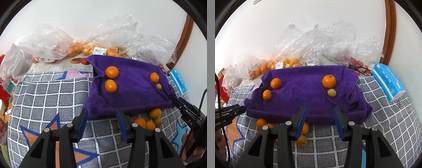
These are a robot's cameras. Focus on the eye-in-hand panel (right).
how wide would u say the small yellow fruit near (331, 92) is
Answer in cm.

Close to 2.5 centimeters.

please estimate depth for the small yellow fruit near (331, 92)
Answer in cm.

22.0 centimeters from the camera.

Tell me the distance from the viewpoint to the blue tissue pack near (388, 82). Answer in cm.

I'd estimate 20.1 centimeters.

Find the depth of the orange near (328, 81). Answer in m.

0.236 meters, roughly.

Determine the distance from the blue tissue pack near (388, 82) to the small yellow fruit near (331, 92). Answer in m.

Somewhere around 0.209 meters.

